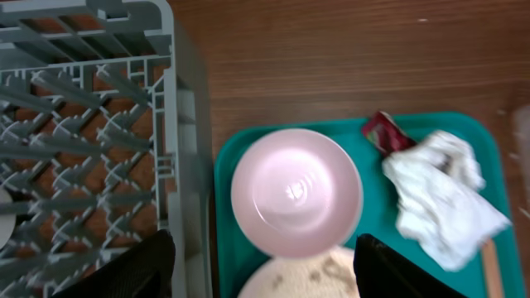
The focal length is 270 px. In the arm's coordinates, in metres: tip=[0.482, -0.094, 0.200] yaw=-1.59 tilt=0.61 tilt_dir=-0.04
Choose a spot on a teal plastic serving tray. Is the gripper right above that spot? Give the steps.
Teal plastic serving tray: at (242, 257)
Going straight down, the gripper lands at: (261, 211)
Gap right in the image ≈ -0.020 m
Gap up in the image ≈ -0.050 m
Image right, in the arm's axes = (cos(yaw), sin(yaw)) = (cos(-1.59), sin(-1.59)) = (-0.019, -1.000)
Image up, in the arm's axes = (-sin(yaw), cos(yaw)) = (1.000, -0.019)
Move = gap right × image right + gap up × image up = -0.020 × (-0.019, -1.000) + (-0.050) × (1.000, -0.019) = (-0.050, 0.021) m
Target = tip + move = (0.482, -0.094) + (-0.050, 0.021) = (0.432, -0.073) m
Distance to move = √((-0.050)² + 0.021²) = 0.054 m
Lined up (within 0.02 m)? 0.054 ≥ 0.02, so no
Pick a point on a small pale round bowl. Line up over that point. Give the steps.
Small pale round bowl: at (296, 186)
Going straight down, the gripper lands at: (261, 211)
Gap right in the image ≈ 0.035 m
Gap up in the image ≈ 0.025 m
Image right, in the arm's axes = (cos(yaw), sin(yaw)) = (cos(-1.59), sin(-1.59)) = (-0.019, -1.000)
Image up, in the arm's axes = (-sin(yaw), cos(yaw)) = (1.000, -0.019)
Move = gap right × image right + gap up × image up = 0.035 × (-0.019, -1.000) + 0.025 × (1.000, -0.019) = (0.024, -0.035) m
Target = tip + move = (0.482, -0.094) + (0.024, -0.035) = (0.506, -0.129) m
Distance to move = √(0.024² + (-0.035)²) = 0.042 m
Lined up already (within 0.02 m)? 0.042 ≥ 0.02, so no
